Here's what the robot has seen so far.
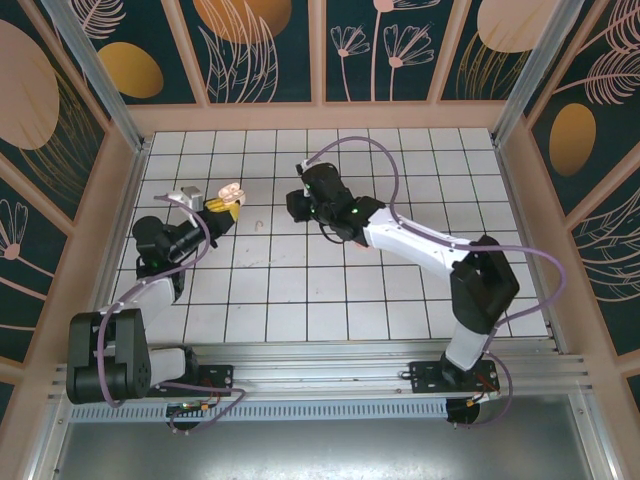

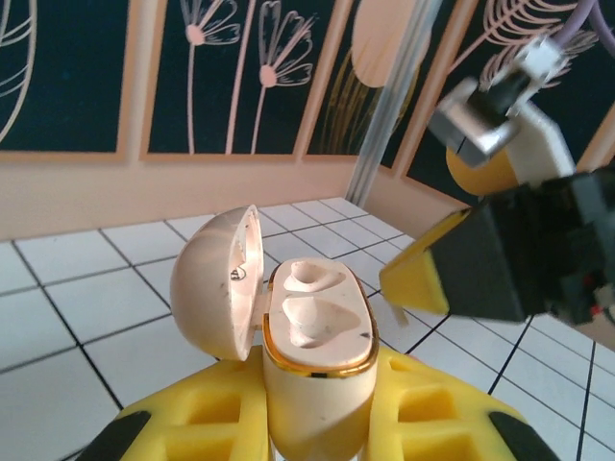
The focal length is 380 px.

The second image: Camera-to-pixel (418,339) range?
Pixel (418,339) sits about 51.8 centimetres away.
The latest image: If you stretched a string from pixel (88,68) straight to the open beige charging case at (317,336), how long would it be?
47.9 centimetres or so.
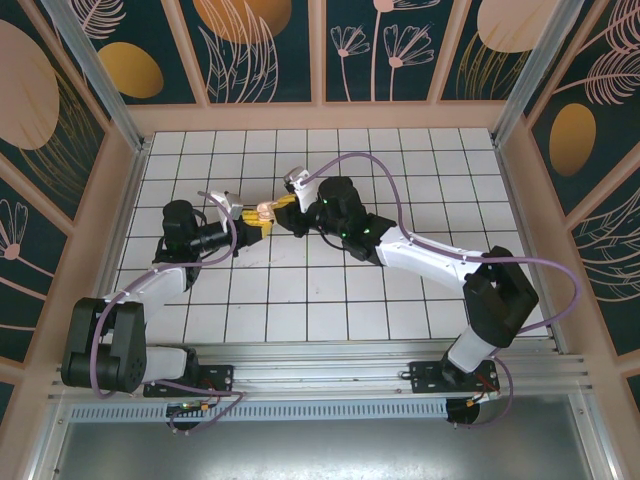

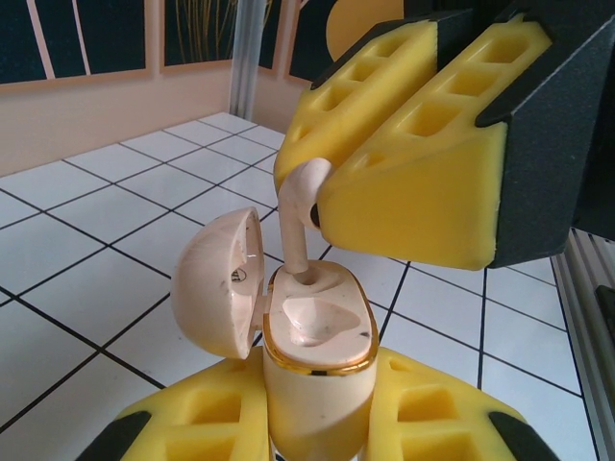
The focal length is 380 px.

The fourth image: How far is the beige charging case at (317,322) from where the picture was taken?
Roughly 7.8 centimetres from the viewpoint.
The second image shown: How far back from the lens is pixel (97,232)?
It's about 51.9 centimetres away.
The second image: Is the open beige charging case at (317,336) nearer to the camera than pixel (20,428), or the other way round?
The open beige charging case at (317,336), by the look of it.
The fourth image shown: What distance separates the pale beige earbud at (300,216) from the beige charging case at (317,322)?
Approximately 2.5 centimetres.
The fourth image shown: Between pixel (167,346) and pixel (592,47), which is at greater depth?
pixel (167,346)
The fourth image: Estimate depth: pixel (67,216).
I'd say 43.8 centimetres.
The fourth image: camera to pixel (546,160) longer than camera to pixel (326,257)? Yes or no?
no
